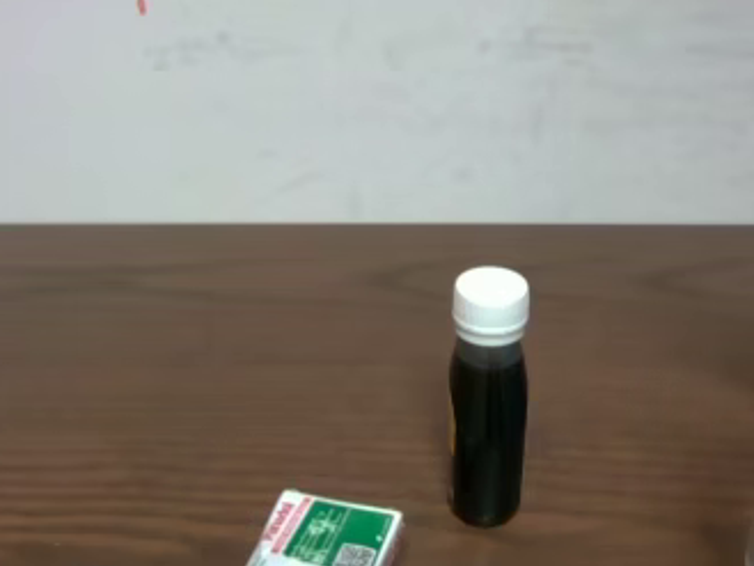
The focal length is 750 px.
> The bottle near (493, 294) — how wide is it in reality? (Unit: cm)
Around 3.1 cm across.
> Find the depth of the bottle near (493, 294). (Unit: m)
Depth: 0.287 m.
